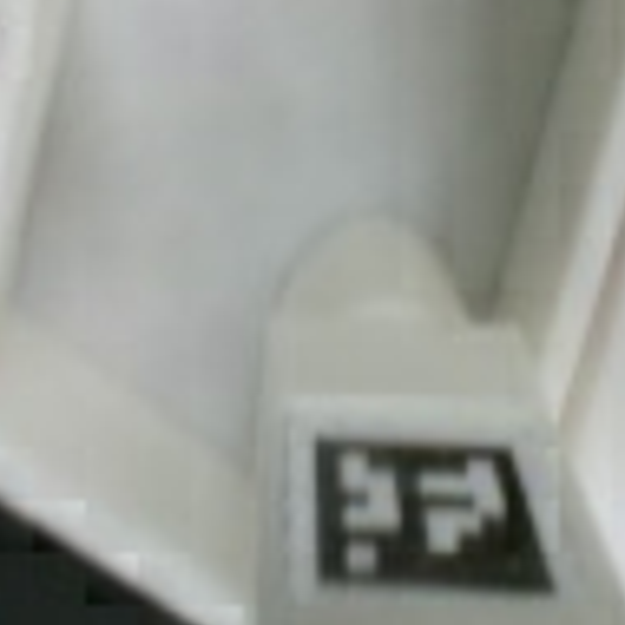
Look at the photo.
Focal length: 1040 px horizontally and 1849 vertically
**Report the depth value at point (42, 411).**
roughly 5.4 in

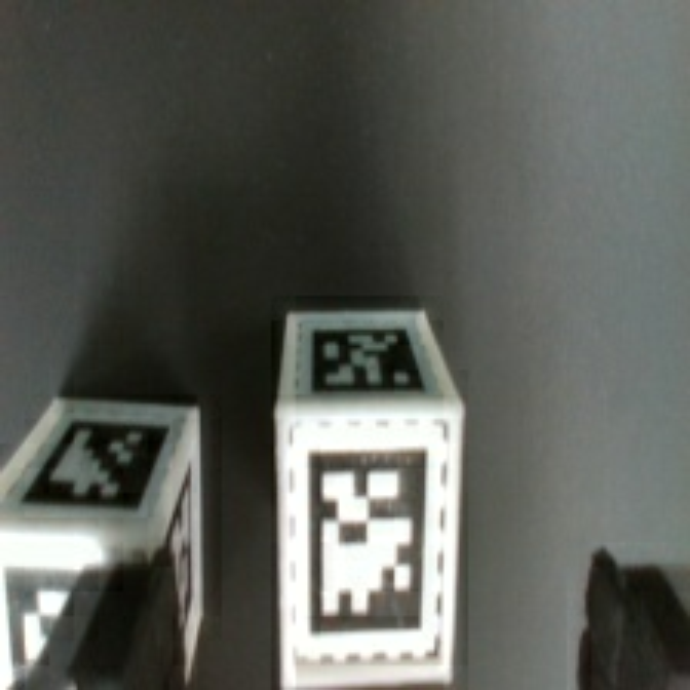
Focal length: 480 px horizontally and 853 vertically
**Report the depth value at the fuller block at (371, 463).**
roughly 3.1 in

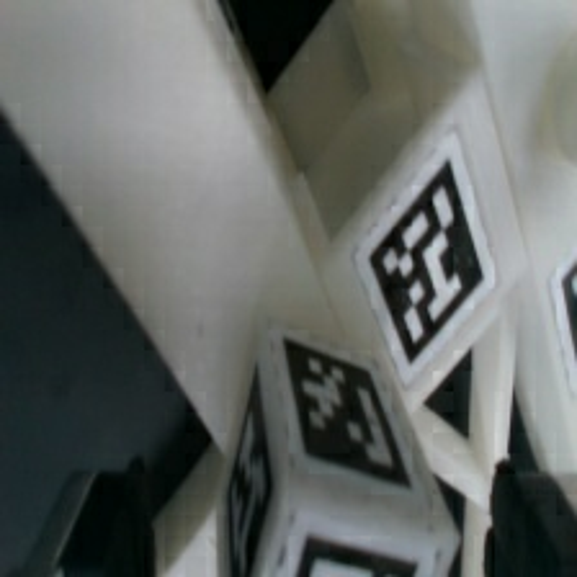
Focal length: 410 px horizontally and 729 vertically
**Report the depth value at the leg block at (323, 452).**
roughly 2.5 in

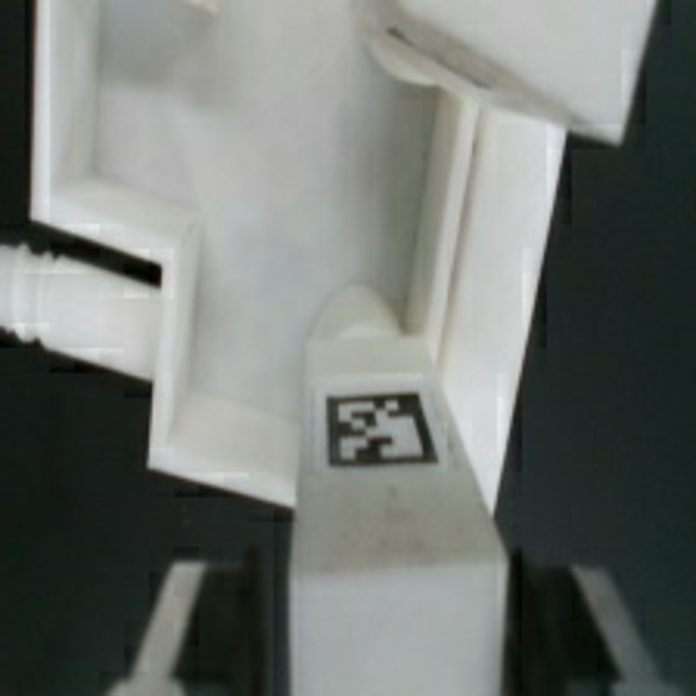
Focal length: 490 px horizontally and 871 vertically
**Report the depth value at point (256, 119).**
roughly 5.6 in

